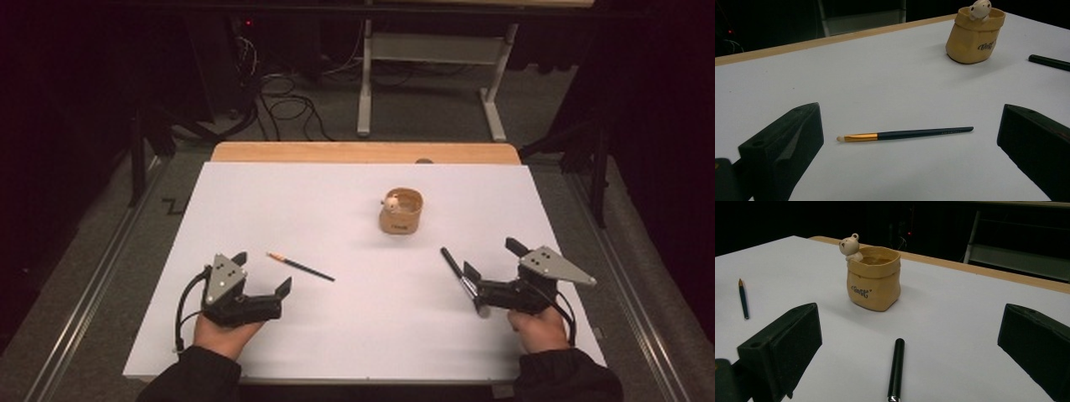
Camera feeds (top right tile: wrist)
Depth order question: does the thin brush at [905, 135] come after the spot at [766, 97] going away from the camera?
No.
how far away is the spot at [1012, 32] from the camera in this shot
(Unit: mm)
439 mm.
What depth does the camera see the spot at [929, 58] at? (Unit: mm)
340 mm.
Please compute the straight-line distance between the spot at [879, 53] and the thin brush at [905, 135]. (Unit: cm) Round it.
21 cm.
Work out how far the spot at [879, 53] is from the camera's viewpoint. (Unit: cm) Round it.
36 cm.
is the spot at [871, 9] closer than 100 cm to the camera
No.
